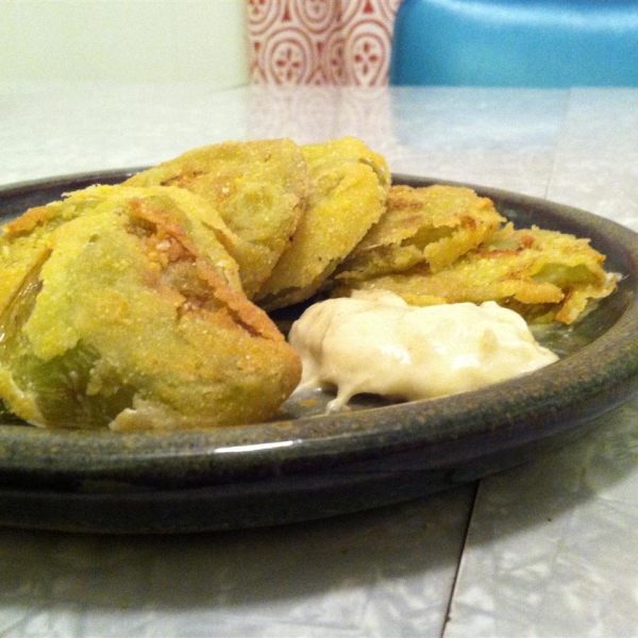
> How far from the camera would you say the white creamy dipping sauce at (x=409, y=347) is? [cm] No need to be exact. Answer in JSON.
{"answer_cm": 27}
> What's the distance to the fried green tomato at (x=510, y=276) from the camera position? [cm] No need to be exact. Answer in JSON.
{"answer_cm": 32}
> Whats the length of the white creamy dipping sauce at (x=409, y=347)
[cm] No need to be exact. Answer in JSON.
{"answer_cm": 6}
